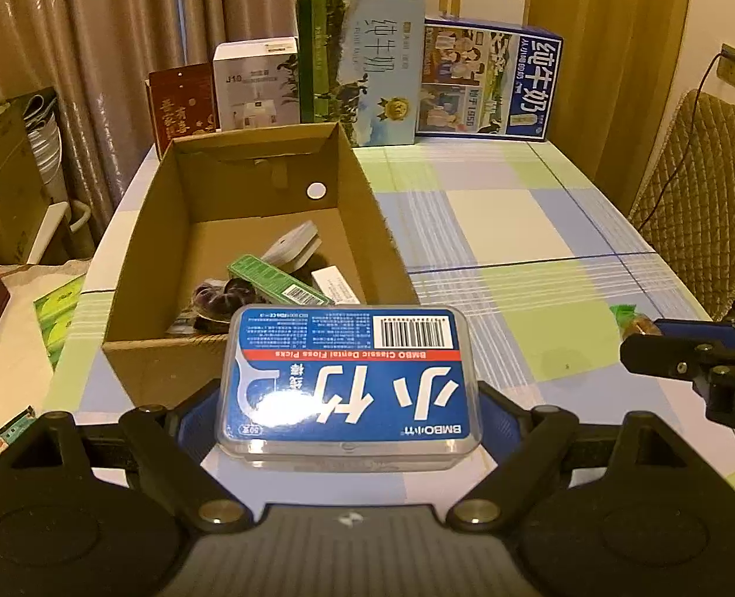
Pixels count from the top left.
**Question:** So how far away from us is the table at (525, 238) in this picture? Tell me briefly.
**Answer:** Roughly 0.569 m from the viewpoint.

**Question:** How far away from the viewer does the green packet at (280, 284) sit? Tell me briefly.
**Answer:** Roughly 0.400 m.

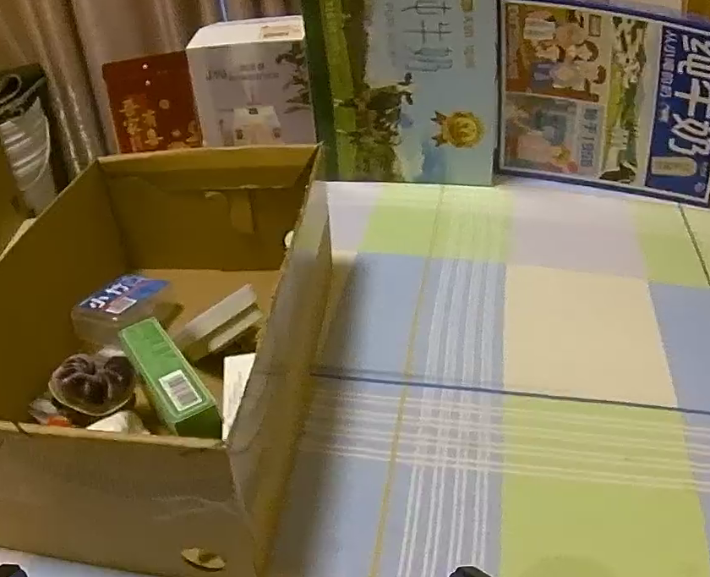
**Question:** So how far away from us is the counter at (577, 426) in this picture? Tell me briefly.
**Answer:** Roughly 0.439 m from the viewpoint.

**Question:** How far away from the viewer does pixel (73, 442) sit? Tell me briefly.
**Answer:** Roughly 0.267 m.

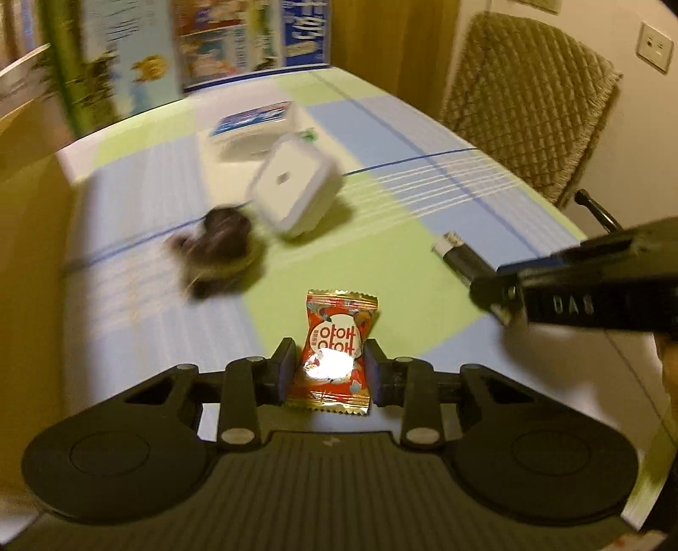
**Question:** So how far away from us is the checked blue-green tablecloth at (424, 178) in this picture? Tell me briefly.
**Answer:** Roughly 0.288 m from the viewpoint.

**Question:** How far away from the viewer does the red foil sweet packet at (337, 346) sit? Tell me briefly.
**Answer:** Roughly 0.152 m.

